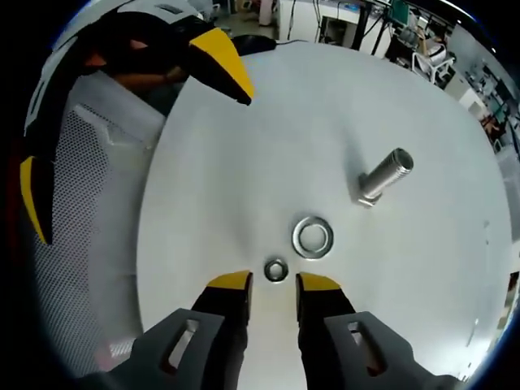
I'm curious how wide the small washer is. About 1.9 centimetres.
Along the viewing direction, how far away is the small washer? About 12.8 centimetres.
